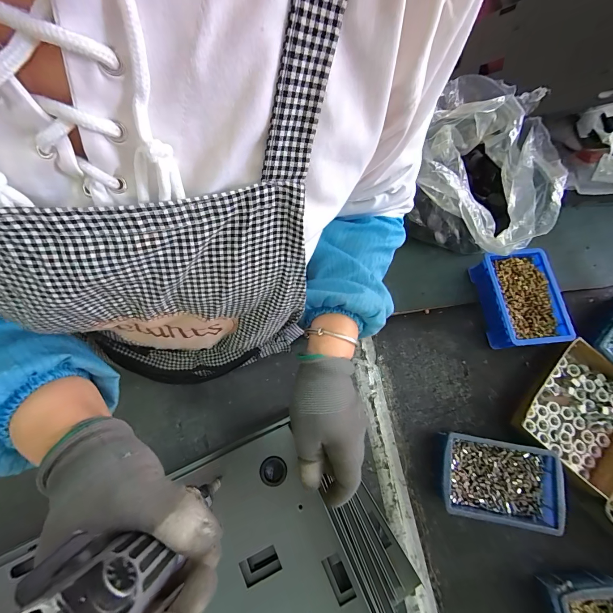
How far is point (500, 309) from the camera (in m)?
0.428
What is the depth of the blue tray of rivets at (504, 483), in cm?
39.8
